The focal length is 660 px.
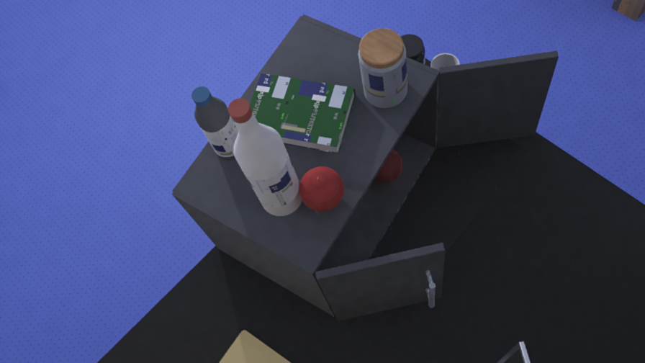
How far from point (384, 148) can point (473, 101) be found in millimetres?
262

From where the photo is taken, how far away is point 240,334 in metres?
1.375

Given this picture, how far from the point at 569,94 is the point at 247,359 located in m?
1.631

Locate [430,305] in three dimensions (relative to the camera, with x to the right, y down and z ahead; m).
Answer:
(0.205, 0.235, 1.257)

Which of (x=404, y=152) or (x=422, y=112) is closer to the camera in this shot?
(x=422, y=112)

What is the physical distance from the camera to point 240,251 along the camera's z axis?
4.377 feet

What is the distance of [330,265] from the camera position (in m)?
1.410

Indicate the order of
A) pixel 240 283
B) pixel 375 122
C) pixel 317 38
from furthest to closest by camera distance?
1. pixel 240 283
2. pixel 317 38
3. pixel 375 122

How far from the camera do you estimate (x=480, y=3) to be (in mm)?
2630

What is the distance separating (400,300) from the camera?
1.316 metres

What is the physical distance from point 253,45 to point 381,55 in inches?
66.22

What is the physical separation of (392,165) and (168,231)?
48.45 inches

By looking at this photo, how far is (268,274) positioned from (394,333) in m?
0.283

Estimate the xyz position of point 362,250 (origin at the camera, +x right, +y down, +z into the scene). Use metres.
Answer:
(0.085, 0.146, 1.414)

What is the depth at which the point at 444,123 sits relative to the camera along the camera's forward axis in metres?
1.402

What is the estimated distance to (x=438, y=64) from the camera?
1.541 metres

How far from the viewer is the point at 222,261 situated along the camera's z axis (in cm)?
146.1

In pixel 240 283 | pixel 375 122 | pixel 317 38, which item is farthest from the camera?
pixel 240 283

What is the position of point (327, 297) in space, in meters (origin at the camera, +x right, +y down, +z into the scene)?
(0.010, 0.209, 1.200)

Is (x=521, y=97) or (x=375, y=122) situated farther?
(x=521, y=97)

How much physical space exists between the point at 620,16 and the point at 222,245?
1896 millimetres

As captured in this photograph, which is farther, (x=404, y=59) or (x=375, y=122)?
(x=375, y=122)

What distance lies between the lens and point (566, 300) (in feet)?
4.339
